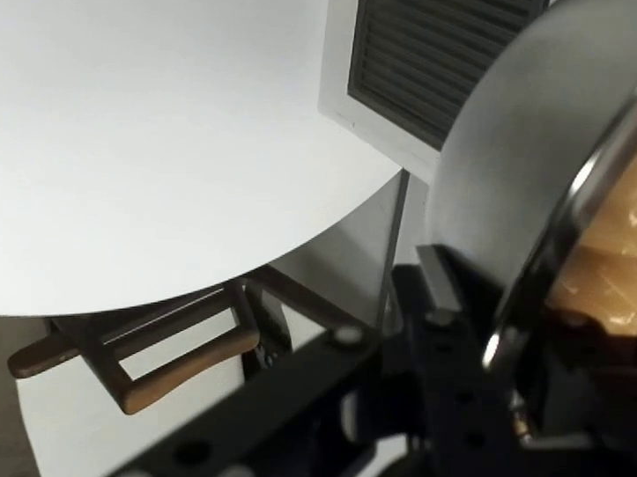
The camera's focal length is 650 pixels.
front-most of pixel (139, 319), pixel (196, 184) = pixel (196, 184)
measured distance the silver bowl seen at (574, 70) to pixel (114, 146) = 555 mm
farther from lens, the silver bowl seen at (574, 70) or pixel (435, 11) = pixel (435, 11)
viewer distance to pixel (233, 378) = 1359 mm
pixel (114, 146) z distance from camera = 623 mm
pixel (435, 11)–pixel (196, 184) distance = 319 mm
depth of pixel (187, 225) = 716 mm
